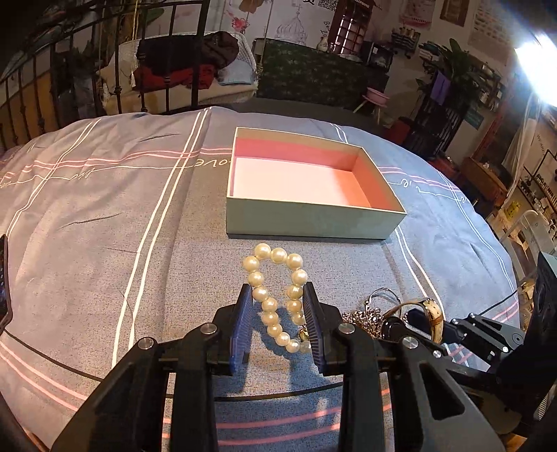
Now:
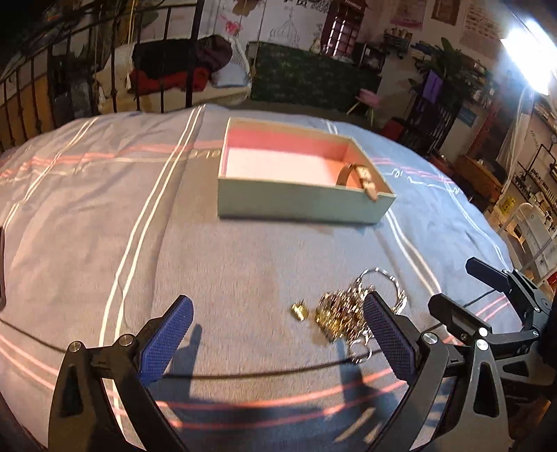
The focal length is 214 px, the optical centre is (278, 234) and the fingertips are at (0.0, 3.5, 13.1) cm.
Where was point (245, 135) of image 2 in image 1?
[254, 144]
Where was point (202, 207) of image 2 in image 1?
[210, 222]
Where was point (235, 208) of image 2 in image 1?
[244, 228]
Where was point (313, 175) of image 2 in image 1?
[322, 190]
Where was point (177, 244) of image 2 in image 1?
[185, 265]
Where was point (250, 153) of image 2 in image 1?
[259, 165]
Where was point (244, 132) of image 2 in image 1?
[253, 142]
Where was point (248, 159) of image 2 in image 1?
[256, 169]
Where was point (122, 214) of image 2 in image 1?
[128, 227]
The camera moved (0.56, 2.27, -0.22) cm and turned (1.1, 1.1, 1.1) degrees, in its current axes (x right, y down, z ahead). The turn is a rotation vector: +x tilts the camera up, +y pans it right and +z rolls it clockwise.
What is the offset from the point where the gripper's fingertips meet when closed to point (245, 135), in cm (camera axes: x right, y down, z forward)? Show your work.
Match in image 1: (254, 144)
Lens distortion: too large to triangulate
Estimated depth ≈ 29.2 cm
Right of the camera ≈ -4.8 cm
Down from the camera ≈ -14.8 cm
Offset = (right, down, depth) − fingertips = (-4.8, -14.8, 29.2) − (0.0, 3.5, 13.1) = (-4.8, -18.3, 16.1) cm
Between the fingers? no
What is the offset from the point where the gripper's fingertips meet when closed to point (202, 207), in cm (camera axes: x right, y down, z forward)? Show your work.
Match in image 1: (210, 222)
Lens distortion: too large to triangulate
Estimated depth ≈ 21.9 cm
Right of the camera ≈ -8.1 cm
Down from the camera ≈ -3.0 cm
Offset = (right, down, depth) − fingertips = (-8.1, -3.0, 21.9) − (0.0, 3.5, 13.1) = (-8.1, -6.5, 8.8) cm
Between the fingers? no
